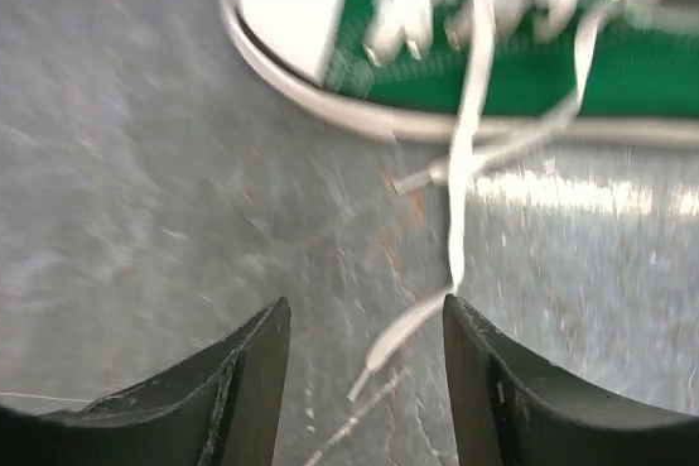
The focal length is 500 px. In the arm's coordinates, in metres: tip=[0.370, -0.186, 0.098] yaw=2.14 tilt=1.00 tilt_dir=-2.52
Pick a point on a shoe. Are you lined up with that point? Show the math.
Shoe: pixel (506, 44)
Going straight down, the gripper lands at: (384, 309)
Gap right in the picture: about 0.055 m
Gap up in the picture: about 0.110 m
Picture right, in the arm's axes = (cos(yaw), sin(yaw)) = (cos(2.14), sin(2.14)) = (-0.539, 0.842)
Picture up, in the arm's axes = (-sin(yaw), cos(yaw)) = (-0.842, -0.539)
Move = gap right * picture right + gap up * picture up = 0.055 * (-0.539, 0.842) + 0.110 * (-0.842, -0.539) = (-0.122, -0.013) m
Goal = tip + move = (0.370, -0.186) + (-0.122, -0.013) = (0.248, -0.199) m
Distance to move = sqrt((-0.122)^2 + (-0.013)^2) = 0.123 m
Lined up (within 0.02 m)? 0.123 >= 0.02, so no
